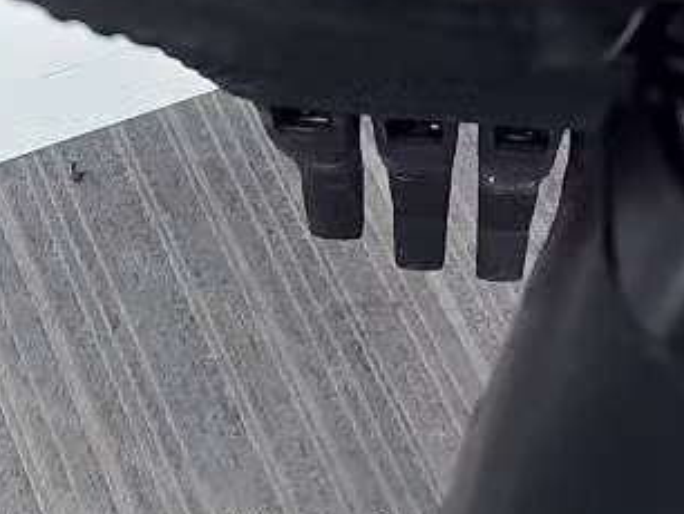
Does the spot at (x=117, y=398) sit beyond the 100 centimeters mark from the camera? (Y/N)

N

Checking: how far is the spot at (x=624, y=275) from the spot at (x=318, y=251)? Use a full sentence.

The segment joining the spot at (x=624, y=275) and the spot at (x=318, y=251) has a length of 64 centimeters.

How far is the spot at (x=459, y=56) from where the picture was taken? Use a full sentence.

From the look of it, the spot at (x=459, y=56) is 6 centimeters from the camera.

